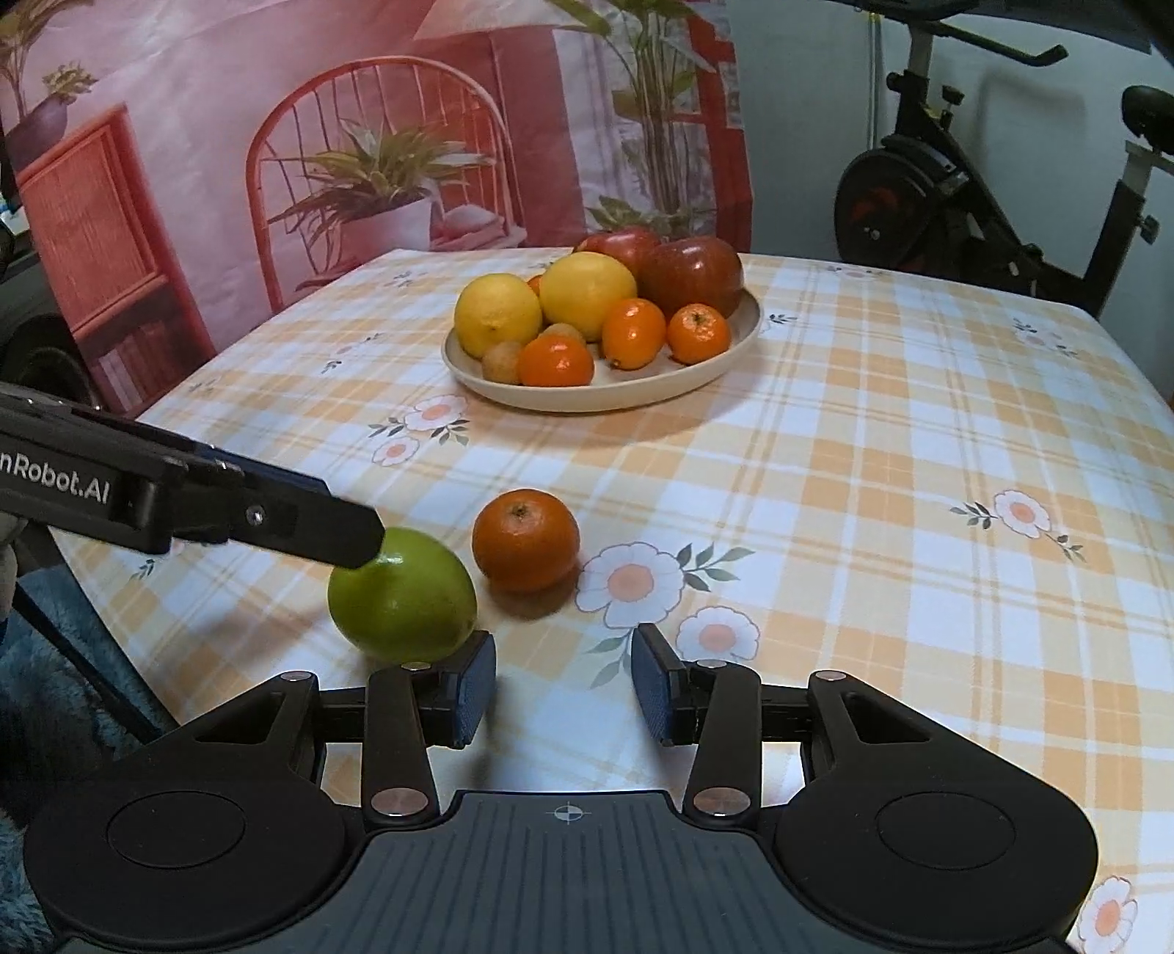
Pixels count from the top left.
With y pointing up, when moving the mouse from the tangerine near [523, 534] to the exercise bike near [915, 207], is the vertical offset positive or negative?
positive
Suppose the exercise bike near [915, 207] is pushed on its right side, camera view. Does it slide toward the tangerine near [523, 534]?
yes
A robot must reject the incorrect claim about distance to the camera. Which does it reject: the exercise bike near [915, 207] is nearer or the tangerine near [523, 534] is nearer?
the exercise bike is nearer
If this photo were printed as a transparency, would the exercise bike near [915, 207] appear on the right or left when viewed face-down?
left
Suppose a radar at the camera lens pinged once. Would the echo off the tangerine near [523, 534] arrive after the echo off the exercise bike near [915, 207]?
no
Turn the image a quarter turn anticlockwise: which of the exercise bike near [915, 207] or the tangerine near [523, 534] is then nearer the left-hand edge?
the exercise bike
